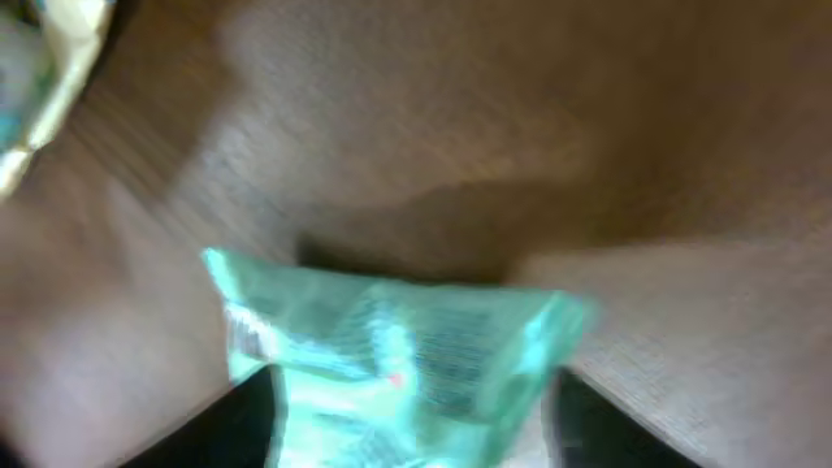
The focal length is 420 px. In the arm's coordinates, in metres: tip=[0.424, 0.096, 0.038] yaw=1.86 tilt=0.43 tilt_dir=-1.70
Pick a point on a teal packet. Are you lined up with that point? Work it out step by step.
Teal packet: at (417, 363)
Spot straight below the gripper: (433, 356)
Error right in the picture ≈ -0.004 m
Error up in the picture ≈ -0.003 m
Picture right, in the arm's axes = (cos(yaw), sin(yaw)) = (cos(1.86), sin(1.86)) = (-0.285, 0.958)
Picture up, in the arm's axes = (-sin(yaw), cos(yaw)) = (-0.958, -0.285)
Move = error right * picture right + error up * picture up = -0.004 * (-0.285, 0.958) + (-0.003) * (-0.958, -0.285) = (0.004, -0.003) m
Goal = tip + move = (0.424, 0.096) + (0.004, -0.003) = (0.428, 0.093) m
Length of the move = sqrt(0.004^2 + (-0.003)^2) = 0.005 m
Lined up (within 0.02 m)? 0.005 < 0.02, so yes
